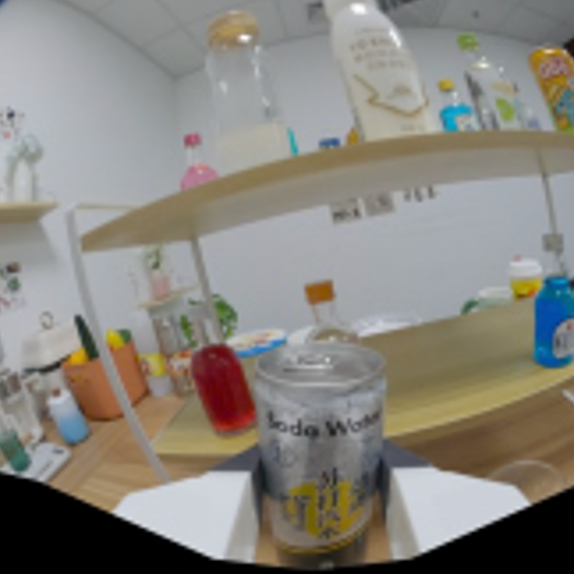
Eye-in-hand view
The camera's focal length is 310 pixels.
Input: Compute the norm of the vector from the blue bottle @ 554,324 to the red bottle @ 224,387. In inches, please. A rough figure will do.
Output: 9 in
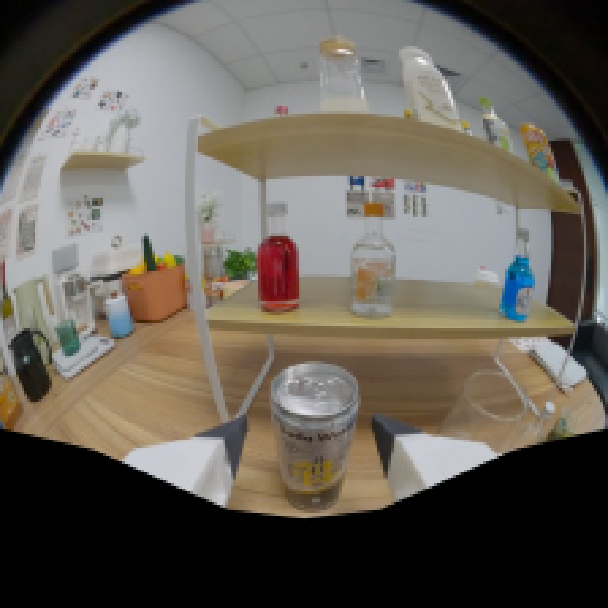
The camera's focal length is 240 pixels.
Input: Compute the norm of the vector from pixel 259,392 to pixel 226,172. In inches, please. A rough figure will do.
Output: 72 in
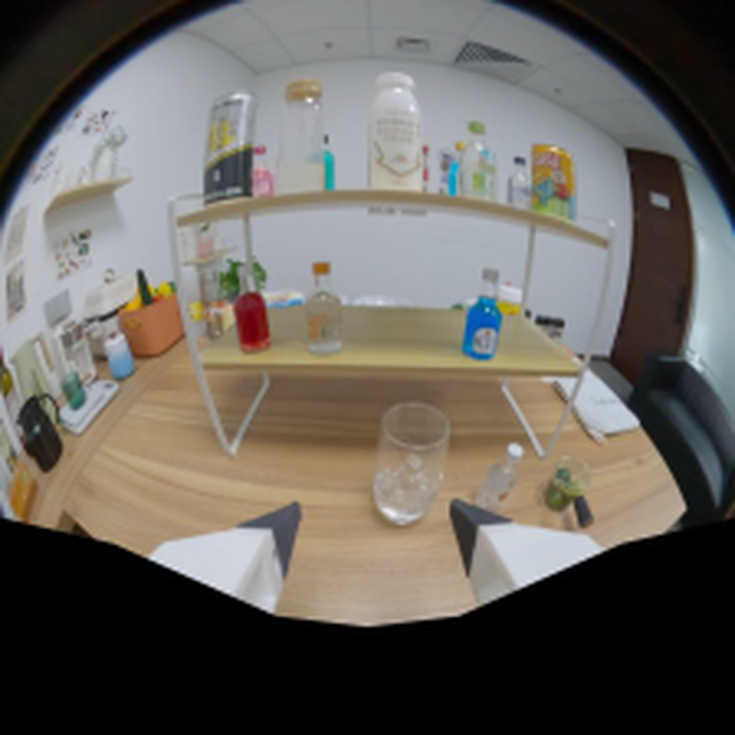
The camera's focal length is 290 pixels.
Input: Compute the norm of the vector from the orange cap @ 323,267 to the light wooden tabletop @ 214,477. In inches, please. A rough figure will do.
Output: 12 in
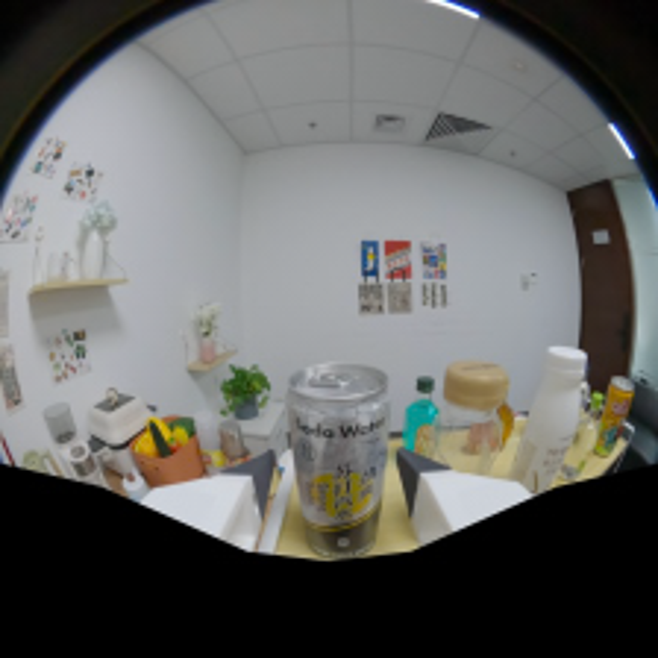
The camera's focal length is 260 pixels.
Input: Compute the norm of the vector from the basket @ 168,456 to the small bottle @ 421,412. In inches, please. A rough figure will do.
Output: 23 in
